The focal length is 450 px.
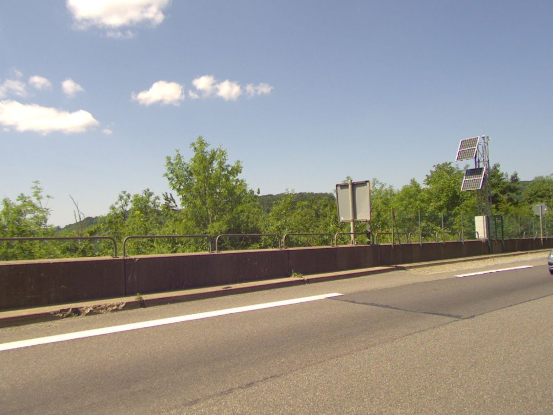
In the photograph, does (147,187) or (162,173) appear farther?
(147,187)

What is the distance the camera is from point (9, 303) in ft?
21.9

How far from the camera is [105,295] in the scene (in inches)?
315

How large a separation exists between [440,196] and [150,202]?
21.1 m

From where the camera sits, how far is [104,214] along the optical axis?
23.5 m

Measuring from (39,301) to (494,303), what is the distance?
27.8 ft

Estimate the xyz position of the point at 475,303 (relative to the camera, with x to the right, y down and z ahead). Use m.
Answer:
(3.82, 1.80, 9.35)

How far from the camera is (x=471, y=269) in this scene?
15895mm

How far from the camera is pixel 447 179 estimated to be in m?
35.6

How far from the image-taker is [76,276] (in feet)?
24.8

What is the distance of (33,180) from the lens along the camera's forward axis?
44.6 feet

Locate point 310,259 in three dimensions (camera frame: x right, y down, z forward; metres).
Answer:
(0.92, 1.41, 12.88)

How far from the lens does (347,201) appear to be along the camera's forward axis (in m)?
15.8

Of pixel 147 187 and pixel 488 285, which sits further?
pixel 147 187

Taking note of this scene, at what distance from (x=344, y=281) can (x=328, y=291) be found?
6.43ft

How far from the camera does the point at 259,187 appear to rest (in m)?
28.4

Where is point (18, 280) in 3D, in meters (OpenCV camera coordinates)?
(-4.15, 1.12, 6.80)

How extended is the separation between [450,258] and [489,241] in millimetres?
5468

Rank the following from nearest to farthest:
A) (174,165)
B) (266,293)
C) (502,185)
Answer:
(266,293) → (174,165) → (502,185)

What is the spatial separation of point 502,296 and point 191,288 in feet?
21.6

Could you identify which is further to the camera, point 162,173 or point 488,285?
point 162,173

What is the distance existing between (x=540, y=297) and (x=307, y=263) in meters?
5.28

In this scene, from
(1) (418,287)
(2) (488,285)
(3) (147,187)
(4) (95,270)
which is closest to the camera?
(4) (95,270)
